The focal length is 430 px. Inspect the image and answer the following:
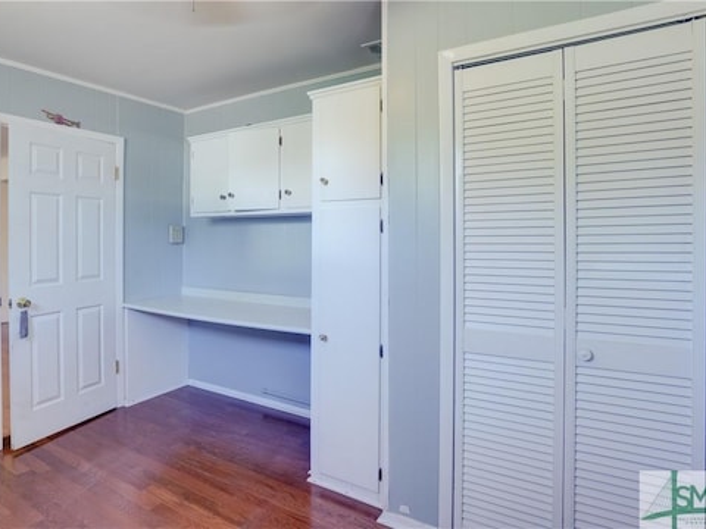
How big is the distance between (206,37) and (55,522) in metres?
2.52

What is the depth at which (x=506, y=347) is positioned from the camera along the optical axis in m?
1.78

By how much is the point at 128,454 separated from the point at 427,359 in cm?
193

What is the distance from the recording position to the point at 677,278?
1539mm

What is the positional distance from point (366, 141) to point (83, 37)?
1.64 metres

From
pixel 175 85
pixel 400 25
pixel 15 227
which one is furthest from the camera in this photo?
pixel 175 85

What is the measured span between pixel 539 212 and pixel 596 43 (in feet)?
1.98

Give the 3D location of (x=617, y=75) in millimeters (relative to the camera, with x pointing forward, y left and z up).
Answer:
(1597, -896, 649)

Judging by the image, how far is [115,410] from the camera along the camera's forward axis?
10.3 ft

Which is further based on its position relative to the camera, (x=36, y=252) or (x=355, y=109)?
(x=36, y=252)

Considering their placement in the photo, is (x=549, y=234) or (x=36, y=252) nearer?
(x=549, y=234)

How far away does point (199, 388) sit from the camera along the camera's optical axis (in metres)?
3.65

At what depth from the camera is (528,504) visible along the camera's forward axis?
1.77 metres

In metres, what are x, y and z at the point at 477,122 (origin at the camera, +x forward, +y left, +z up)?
(1.79, -0.49, 0.57)

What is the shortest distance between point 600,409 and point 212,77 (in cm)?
283

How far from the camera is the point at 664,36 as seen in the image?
1533mm

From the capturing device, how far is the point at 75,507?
1989 millimetres

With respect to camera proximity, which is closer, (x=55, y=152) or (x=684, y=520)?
(x=684, y=520)

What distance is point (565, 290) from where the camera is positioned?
1.68m

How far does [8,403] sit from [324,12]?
335cm

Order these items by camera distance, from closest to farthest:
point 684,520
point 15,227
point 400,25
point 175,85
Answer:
point 684,520
point 400,25
point 15,227
point 175,85

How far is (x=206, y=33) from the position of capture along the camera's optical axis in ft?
7.28

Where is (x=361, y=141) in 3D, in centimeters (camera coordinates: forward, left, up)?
(212, -3, 60)
